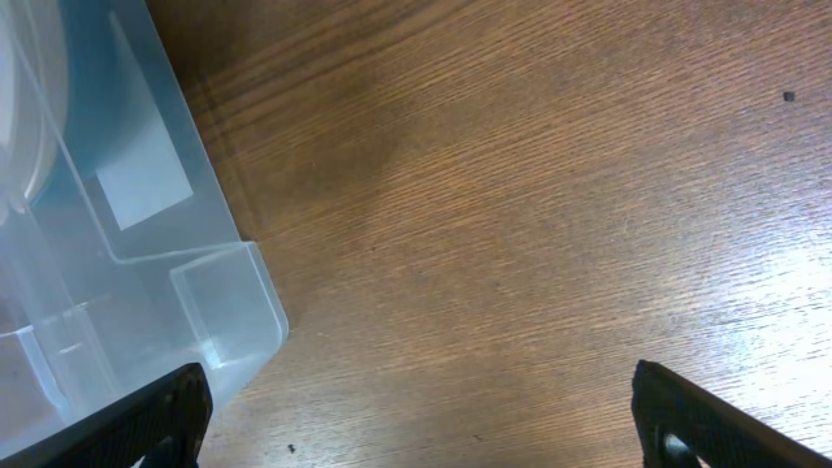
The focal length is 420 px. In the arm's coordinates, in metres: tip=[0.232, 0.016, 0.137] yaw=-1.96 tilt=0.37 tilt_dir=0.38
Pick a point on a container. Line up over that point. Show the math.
Container: at (108, 222)
Going straight down, the gripper lands at: (482, 252)
Offset right in the image ≈ -0.266 m
Offset up in the image ≈ 0.006 m
Image right, in the arm's axes = (cos(yaw), sin(yaw)) = (cos(-1.96), sin(-1.96)) = (-0.379, -0.925)
Image up, in the arm's axes = (-sin(yaw), cos(yaw)) = (0.925, -0.379)
Move = offset right × image right + offset up × image up = -0.266 × (-0.379, -0.925) + 0.006 × (0.925, -0.379) = (0.106, 0.244) m
Target = tip + move = (0.232, 0.016) + (0.106, 0.244) = (0.338, 0.260) m
Distance to move = √(0.106² + 0.244²) = 0.266 m
Lined up already (within 0.02 m)? 0.266 ≥ 0.02, so no
